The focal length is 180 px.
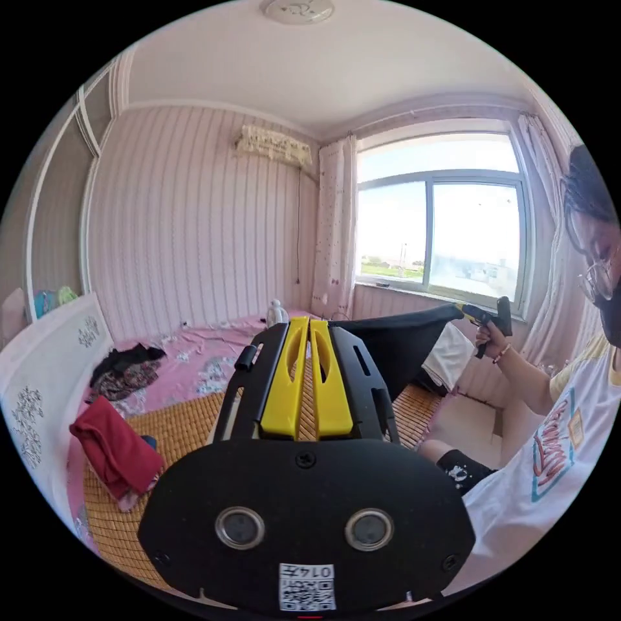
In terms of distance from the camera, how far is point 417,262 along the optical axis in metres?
1.96

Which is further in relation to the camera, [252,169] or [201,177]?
[252,169]

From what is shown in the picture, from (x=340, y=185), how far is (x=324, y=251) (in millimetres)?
1018

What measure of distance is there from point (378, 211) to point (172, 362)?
294.7 cm

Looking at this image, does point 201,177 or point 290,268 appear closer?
point 201,177

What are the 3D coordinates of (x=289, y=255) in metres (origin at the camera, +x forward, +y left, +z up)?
(2.452, 0.326, 0.851)

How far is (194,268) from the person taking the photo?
1696 millimetres

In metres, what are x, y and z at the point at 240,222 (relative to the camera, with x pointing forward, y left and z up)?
(1.894, 0.850, 1.110)

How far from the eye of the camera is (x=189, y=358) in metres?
1.25

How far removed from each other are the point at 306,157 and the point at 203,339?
2719 millimetres

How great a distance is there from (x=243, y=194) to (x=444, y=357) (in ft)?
8.22

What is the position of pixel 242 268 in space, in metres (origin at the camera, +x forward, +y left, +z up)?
(2.076, 0.849, 0.575)

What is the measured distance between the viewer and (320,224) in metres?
2.54

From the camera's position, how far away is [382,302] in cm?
214.8

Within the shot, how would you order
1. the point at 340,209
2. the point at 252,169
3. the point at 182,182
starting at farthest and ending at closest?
the point at 340,209, the point at 252,169, the point at 182,182

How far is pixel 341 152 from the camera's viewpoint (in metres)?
2.03

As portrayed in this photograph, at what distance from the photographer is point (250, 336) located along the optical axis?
1.67 metres

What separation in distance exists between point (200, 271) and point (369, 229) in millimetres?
2267

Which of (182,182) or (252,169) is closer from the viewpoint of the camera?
(182,182)

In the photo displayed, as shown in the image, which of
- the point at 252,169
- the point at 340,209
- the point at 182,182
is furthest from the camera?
the point at 340,209

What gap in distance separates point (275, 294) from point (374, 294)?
4.325 ft

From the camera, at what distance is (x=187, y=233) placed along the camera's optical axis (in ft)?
5.05

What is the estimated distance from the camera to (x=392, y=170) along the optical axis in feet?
6.35
